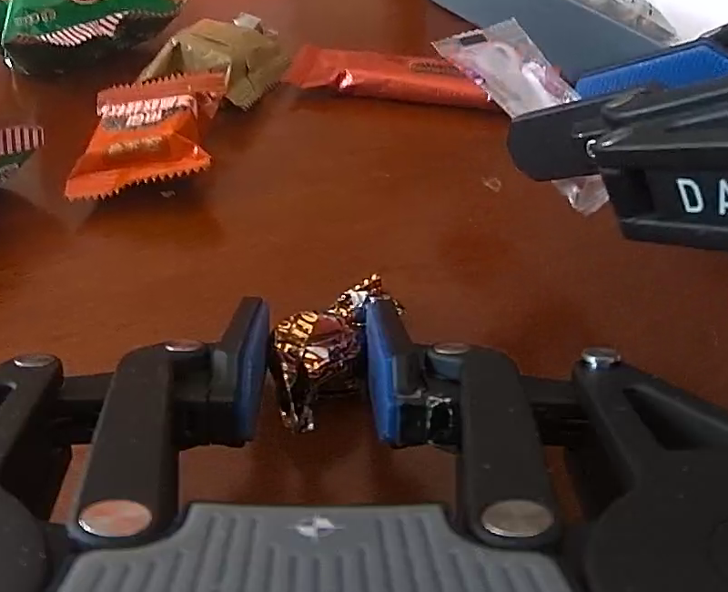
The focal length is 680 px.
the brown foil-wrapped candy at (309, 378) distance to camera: 0.145 metres
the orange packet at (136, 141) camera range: 0.228 metres
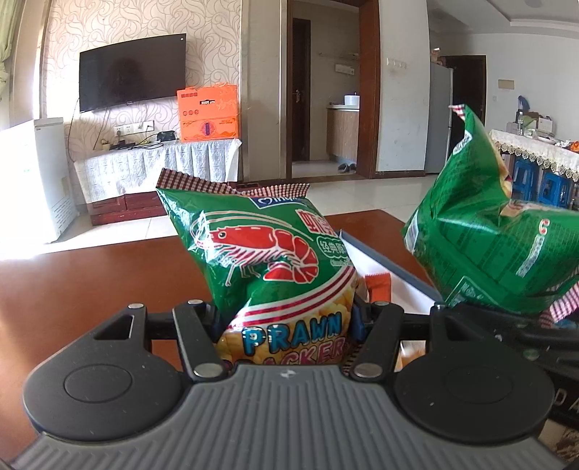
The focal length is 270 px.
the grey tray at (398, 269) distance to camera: 0.300 metres
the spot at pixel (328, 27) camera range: 3.137 metres
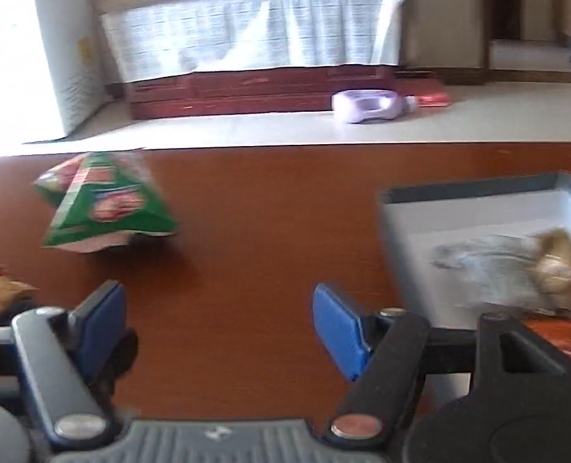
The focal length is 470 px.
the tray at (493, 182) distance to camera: 0.351 metres
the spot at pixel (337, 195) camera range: 0.431 metres
